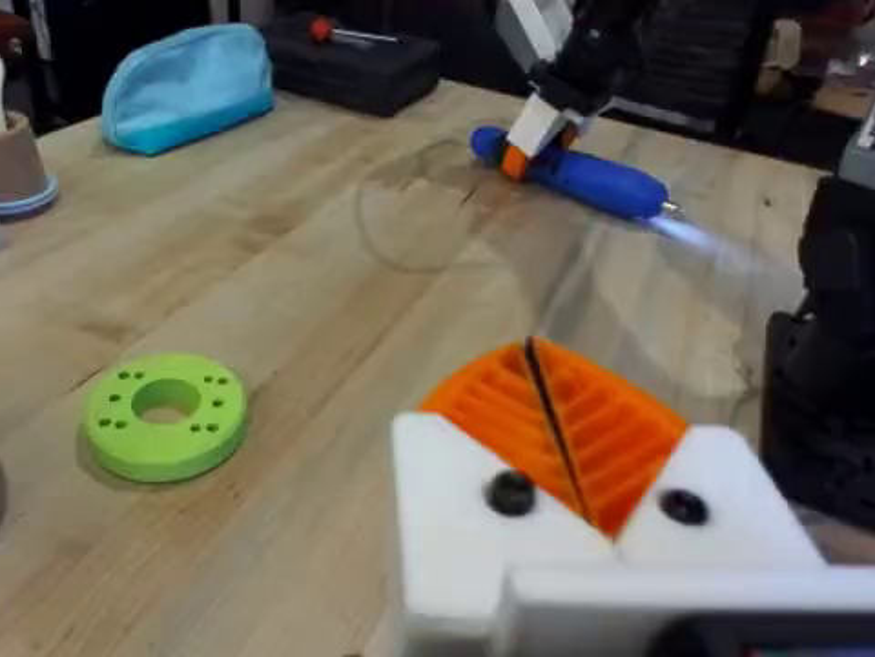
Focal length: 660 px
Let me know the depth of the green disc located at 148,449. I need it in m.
0.344 metres
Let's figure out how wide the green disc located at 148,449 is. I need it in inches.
3.4 inches
